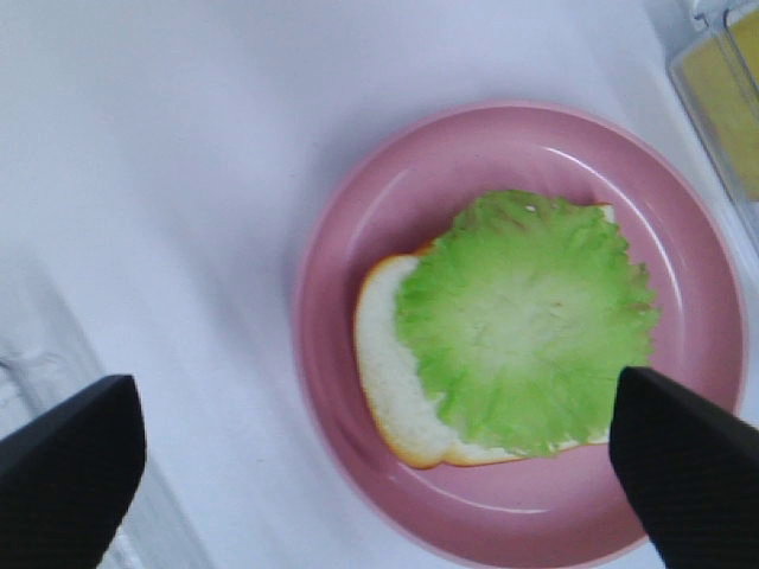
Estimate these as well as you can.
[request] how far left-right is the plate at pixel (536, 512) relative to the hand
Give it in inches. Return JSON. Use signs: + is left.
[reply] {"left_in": -3.1}
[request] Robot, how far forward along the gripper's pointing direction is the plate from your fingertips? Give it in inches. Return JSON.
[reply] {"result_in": 4.7}
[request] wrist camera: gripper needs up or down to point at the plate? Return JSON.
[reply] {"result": "down"}
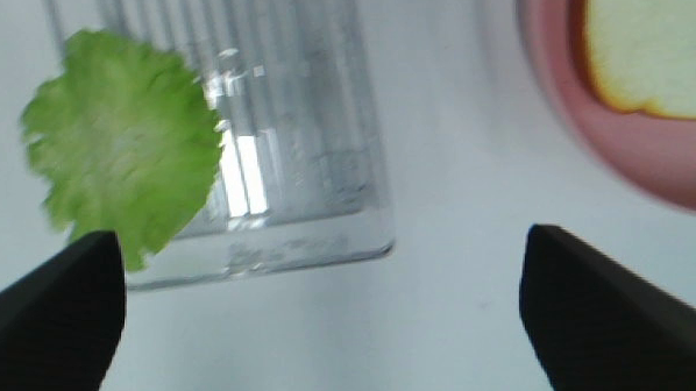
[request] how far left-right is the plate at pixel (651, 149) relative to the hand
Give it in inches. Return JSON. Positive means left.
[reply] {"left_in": -7.0}
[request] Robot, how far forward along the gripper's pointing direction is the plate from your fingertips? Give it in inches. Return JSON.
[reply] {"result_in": 7.0}
